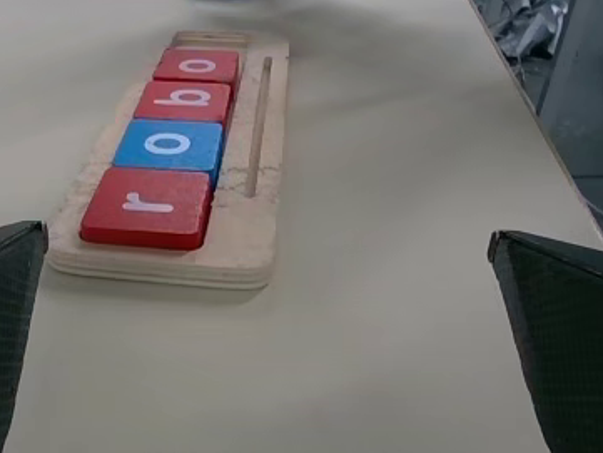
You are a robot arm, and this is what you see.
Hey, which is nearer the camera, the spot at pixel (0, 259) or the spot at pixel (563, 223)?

I'd say the spot at pixel (0, 259).

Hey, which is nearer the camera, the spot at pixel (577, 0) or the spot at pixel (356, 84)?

I'd say the spot at pixel (356, 84).

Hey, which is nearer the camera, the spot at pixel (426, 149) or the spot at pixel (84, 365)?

I'd say the spot at pixel (84, 365).

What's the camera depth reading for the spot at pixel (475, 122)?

Approximately 0.245 m.

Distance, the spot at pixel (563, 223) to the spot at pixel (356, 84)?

Somewhere around 0.100 m.

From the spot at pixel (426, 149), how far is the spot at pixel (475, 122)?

About 0.031 m, straight-line.

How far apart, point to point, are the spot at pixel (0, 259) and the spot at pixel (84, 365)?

I'd say 0.061 m.

